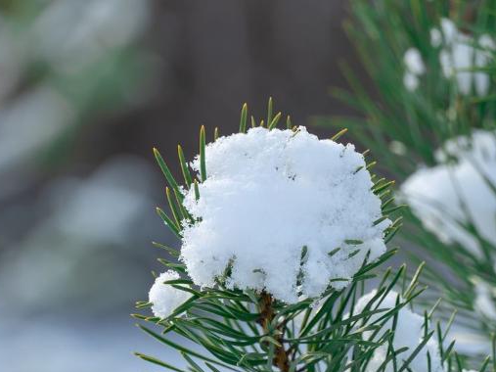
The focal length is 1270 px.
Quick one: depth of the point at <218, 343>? 519mm
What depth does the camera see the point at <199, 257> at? 478mm
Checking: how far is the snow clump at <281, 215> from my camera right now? 485mm
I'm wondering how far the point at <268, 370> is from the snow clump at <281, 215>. 67mm
